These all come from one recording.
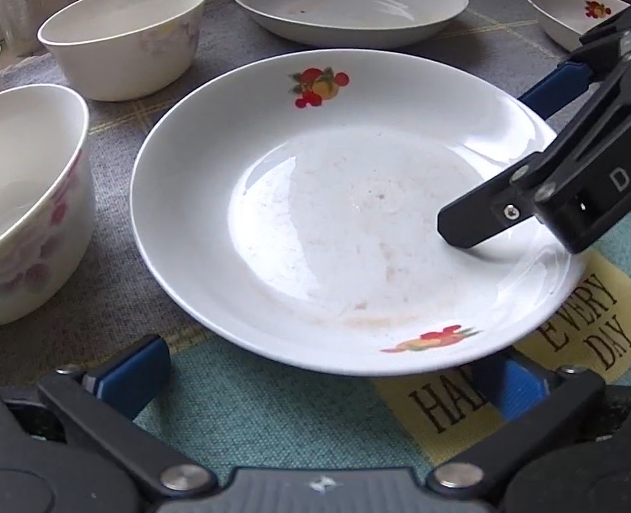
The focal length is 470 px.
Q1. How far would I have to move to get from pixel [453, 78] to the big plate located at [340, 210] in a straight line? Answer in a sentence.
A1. Taking depth into account, pixel [453, 78] and the big plate located at [340, 210] are 9.8cm apart.

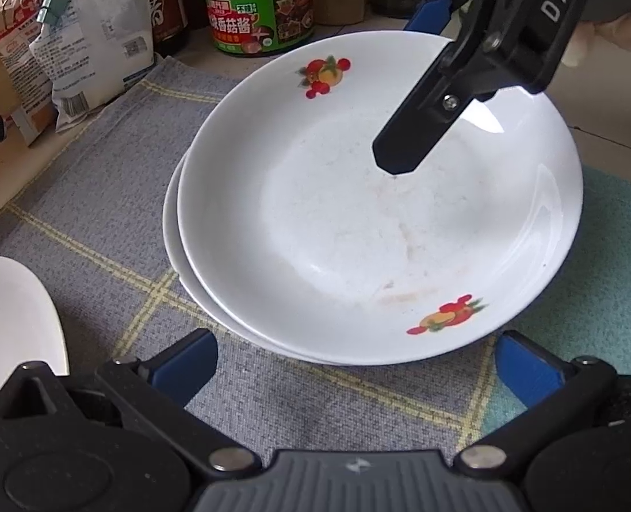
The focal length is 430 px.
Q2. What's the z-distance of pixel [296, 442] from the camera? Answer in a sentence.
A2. The camera is separated from pixel [296, 442] by 15.9cm.

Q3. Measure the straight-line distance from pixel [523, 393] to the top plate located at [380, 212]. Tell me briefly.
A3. Straight-line distance, pixel [523, 393] to the top plate located at [380, 212]: 10.9cm.

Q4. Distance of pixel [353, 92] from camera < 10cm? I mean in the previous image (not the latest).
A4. No

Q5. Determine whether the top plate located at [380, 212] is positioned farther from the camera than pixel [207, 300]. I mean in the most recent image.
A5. Yes

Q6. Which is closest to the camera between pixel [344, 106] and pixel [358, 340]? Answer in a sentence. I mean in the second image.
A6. Between pixel [344, 106] and pixel [358, 340], the one that comes first in depth is pixel [358, 340].

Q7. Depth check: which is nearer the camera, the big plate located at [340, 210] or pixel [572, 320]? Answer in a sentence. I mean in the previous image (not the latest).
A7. Of the big plate located at [340, 210] and pixel [572, 320], the camera is closer to pixel [572, 320].

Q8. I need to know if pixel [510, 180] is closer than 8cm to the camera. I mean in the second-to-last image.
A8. No

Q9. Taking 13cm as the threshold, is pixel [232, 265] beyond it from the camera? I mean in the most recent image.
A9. Yes

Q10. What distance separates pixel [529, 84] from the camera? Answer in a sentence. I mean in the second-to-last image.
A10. The depth of pixel [529, 84] is 27.9cm.

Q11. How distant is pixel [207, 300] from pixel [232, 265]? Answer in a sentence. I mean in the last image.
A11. From pixel [232, 265] to pixel [207, 300] it is 2.1cm.

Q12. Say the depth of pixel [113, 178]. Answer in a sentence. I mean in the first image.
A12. The camera's distance to pixel [113, 178] comes out to 21.6cm.

